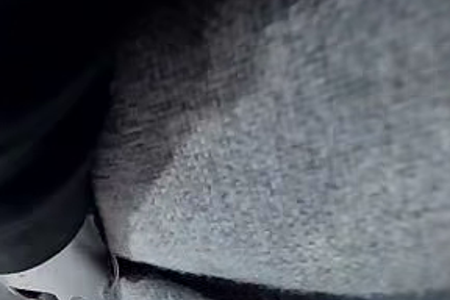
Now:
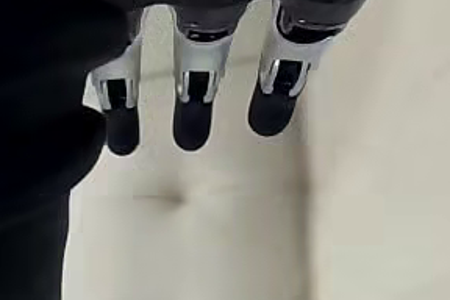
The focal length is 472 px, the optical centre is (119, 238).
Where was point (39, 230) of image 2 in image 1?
on the gripper
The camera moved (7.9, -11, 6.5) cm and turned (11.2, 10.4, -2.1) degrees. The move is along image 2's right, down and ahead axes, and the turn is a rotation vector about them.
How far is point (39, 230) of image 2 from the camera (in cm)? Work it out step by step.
In image 1: it moves with the camera, so can't triangulate
Depth by eye ≈ 7.4 cm
